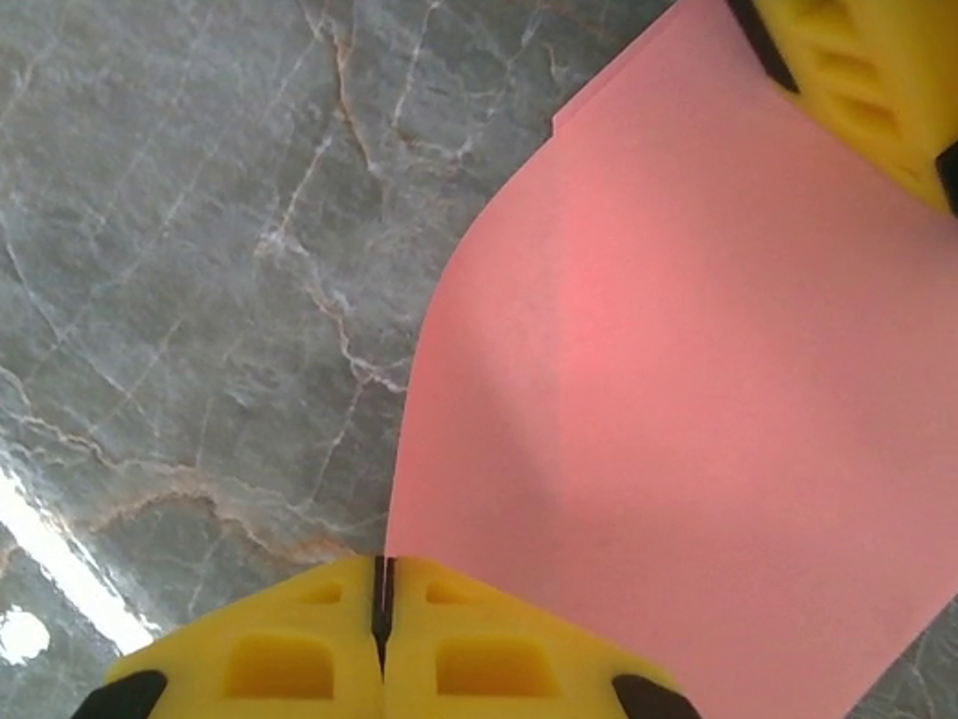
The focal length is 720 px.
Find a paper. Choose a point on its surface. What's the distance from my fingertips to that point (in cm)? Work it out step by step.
Where the fingertips would meet: at (392, 593), depth ≈ 9.3 cm
Paper: at (686, 422), depth ≈ 11.4 cm
Forward = object depth - fingertip depth = 11.4 - 9.3 = 2.1 cm
Right of the fingertips ≈ 4.7 cm
Down from the fingertips ≈ -1.9 cm
Distance = √(forward² + right² + down²) = √(2.1² + 4.7² + (-1.9)²) = 5.5 cm
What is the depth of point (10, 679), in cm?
11.2
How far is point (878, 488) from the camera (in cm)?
11.3
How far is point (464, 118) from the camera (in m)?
0.12
